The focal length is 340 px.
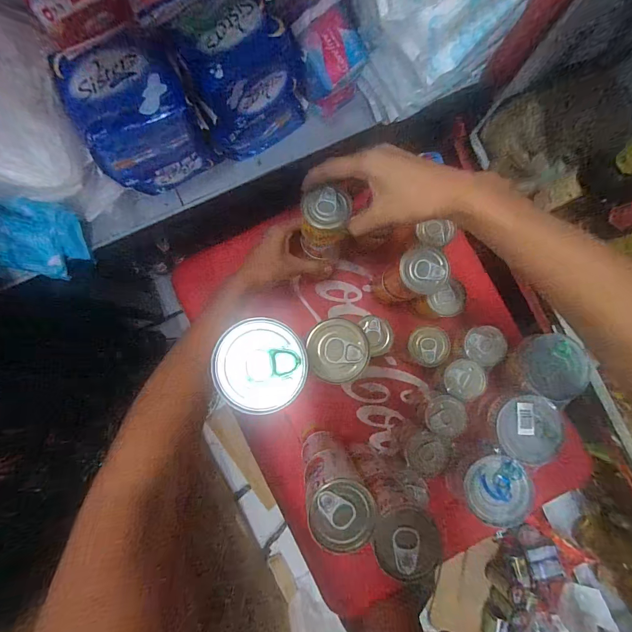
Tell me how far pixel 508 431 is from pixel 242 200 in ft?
2.382

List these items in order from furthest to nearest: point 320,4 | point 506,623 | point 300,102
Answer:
point 506,623
point 300,102
point 320,4

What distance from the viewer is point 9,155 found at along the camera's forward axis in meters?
0.285

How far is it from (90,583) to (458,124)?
2.334ft

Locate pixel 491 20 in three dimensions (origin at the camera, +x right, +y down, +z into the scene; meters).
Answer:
(0.171, -0.289, 0.332)

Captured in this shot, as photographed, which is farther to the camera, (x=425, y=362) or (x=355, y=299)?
(x=355, y=299)

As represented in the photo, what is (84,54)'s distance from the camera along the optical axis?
29.7 centimetres

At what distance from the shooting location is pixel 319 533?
25.6 cm

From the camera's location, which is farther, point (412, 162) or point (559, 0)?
point (559, 0)

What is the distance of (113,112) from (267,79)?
6.13 inches

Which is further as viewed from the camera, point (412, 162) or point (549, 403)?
point (549, 403)

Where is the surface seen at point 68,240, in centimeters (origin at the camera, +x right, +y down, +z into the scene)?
(-29.3, -8.9, 39.3)

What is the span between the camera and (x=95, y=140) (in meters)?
0.298

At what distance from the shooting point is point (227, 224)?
0.849 m

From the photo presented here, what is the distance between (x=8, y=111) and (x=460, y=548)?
702mm

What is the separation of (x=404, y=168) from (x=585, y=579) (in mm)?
1189

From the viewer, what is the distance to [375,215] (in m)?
0.308

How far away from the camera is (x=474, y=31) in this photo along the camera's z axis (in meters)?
0.329

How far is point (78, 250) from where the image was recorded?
0.408 m

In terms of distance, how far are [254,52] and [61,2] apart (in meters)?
0.154

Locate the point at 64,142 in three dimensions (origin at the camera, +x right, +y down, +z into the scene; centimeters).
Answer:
(-23.2, -16.0, 30.5)

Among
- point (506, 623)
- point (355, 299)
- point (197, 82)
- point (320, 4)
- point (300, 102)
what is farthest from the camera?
point (506, 623)

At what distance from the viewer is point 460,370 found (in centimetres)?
43.8
